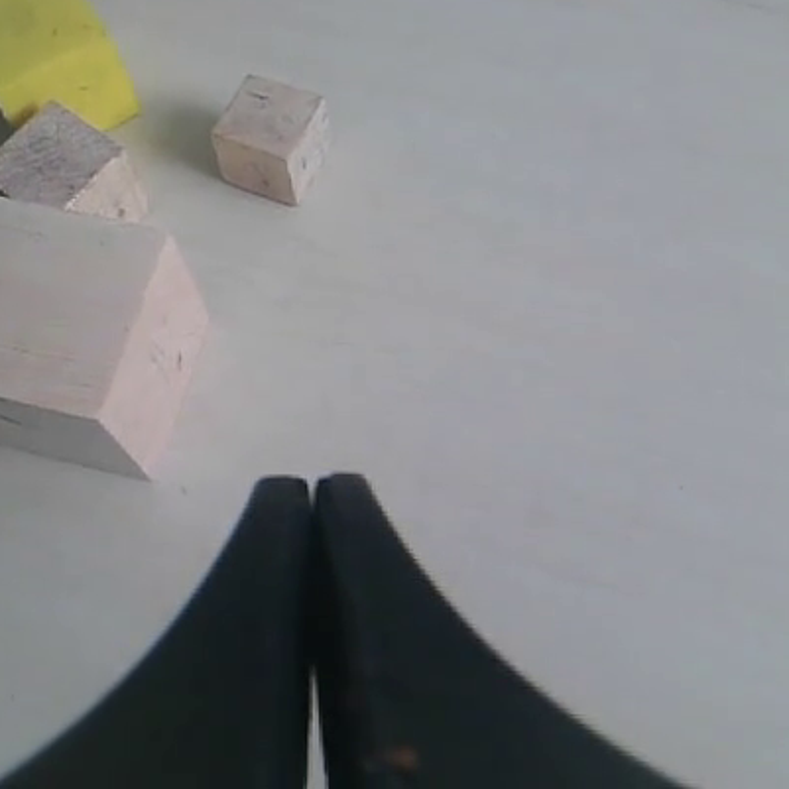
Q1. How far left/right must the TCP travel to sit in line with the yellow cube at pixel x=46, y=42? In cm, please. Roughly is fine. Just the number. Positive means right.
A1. -12

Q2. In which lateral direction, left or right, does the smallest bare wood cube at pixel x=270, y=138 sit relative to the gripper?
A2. left

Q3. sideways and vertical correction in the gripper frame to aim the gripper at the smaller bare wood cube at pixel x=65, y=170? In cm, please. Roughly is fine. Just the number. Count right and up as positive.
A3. (-10, -3)

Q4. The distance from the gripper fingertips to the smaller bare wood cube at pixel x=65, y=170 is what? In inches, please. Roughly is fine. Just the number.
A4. 13

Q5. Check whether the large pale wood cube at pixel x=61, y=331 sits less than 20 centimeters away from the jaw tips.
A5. no

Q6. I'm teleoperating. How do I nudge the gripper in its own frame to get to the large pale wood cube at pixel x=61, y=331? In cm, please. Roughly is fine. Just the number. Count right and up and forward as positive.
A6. (-9, -7, 23)

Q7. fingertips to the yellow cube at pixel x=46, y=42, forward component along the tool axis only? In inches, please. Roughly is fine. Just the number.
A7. 14

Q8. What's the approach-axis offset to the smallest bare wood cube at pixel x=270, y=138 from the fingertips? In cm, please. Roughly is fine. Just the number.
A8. 33

